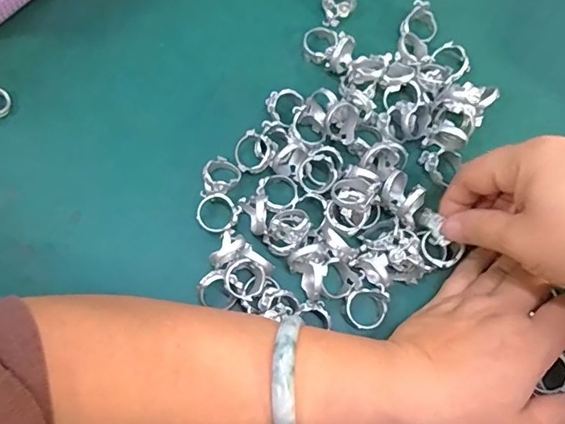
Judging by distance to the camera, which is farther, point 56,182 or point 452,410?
point 56,182

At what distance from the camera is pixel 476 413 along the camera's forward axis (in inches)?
9.12

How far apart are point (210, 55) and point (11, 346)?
0.24m

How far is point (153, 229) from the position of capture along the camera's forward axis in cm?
30.6

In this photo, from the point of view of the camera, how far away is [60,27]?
0.35 meters

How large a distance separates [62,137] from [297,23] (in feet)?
0.63

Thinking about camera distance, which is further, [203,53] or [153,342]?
[203,53]

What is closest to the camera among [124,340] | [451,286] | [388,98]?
[124,340]

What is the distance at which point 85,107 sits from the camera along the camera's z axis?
1.080 feet

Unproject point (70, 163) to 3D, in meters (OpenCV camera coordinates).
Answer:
(-0.145, -0.032, 0.314)

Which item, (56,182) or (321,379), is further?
(56,182)

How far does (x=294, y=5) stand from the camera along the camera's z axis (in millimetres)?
373

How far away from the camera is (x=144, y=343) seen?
217mm

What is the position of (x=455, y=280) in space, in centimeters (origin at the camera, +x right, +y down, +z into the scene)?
(10.5, 4.3, 30.1)

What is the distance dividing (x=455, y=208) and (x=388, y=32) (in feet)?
0.50

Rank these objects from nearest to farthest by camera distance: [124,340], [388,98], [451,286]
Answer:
[124,340], [451,286], [388,98]

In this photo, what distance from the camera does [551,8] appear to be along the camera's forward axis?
0.38 metres

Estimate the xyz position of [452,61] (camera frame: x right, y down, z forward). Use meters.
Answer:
(0.120, -0.107, 0.362)

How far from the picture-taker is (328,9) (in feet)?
1.19

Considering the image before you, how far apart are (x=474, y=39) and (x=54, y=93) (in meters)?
0.31

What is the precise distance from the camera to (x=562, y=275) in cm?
23.2

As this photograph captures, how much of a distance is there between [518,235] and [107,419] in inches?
8.44
